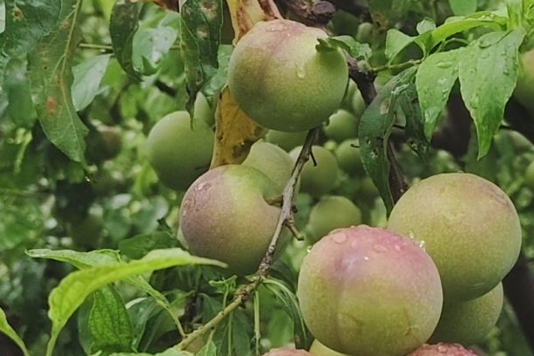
Q: Give an estimate of the distance between the ripening plum @ 369,292 and the spot at pixel 362,254. (Unit: centimetres)
A: roughly 1.6 cm
Q: How far away does the spot at pixel 480,73 sit from the point where this was shot in centimetres?
A: roughly 34.3 cm
Q: What's the z-distance of the ripening plum @ 369,292 from the camera in centimetres?
A: roughly 34.1 cm
Q: What's the camera depth reading for the spot at pixel 479,86 in centimetres?
A: roughly 34.0 cm
Q: How far away does the spot at pixel 362,254 sit from the point where this was shot in centimetres?
A: roughly 35.3 cm
Q: Please report the distance between the lens and the spot at pixel 109,327. (Unit: centimetres)
A: roughly 33.0 cm
